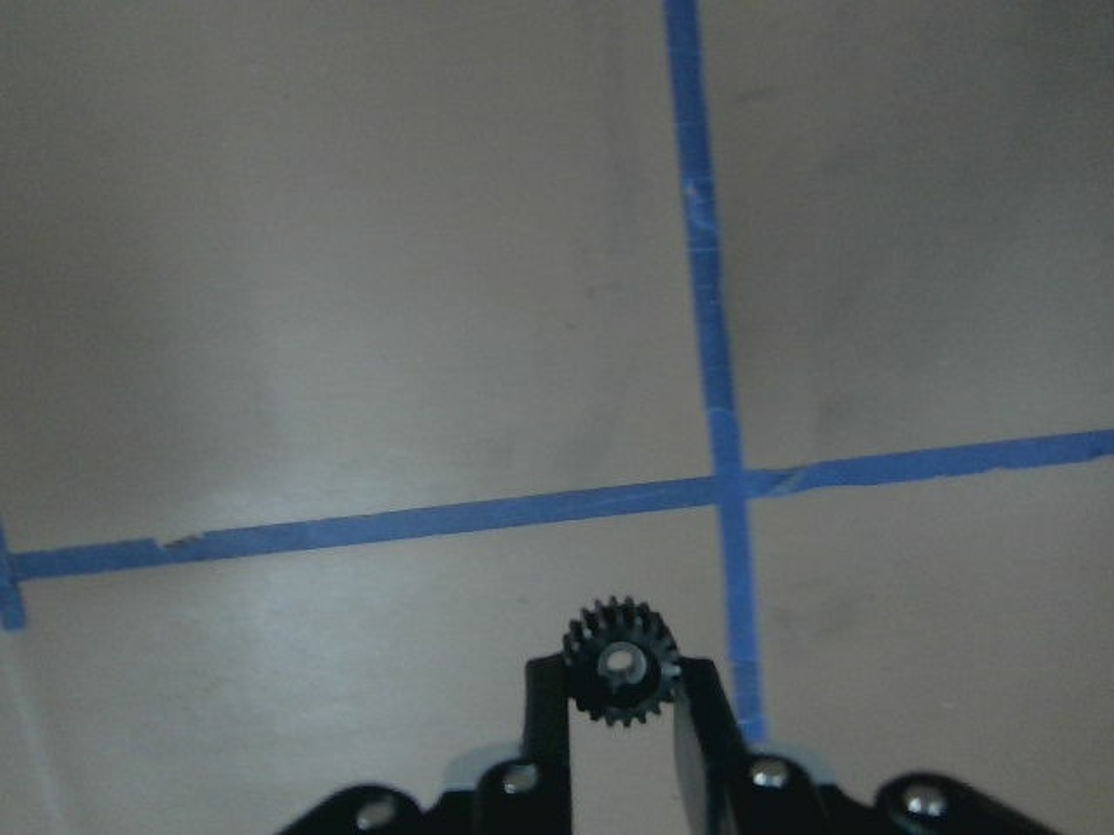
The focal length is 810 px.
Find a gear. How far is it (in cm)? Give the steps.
Location: (620, 647)
Edges: (622, 602), (622, 722)
Span in pixels = 722 - 602 = 120 px
Real span ≈ 2.2 cm
Distance = focal length * real span / span in pixels = 810 * 2.2 / 120 = 14.9 cm
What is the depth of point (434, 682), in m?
0.282
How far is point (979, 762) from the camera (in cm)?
28.9
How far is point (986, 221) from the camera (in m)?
0.249
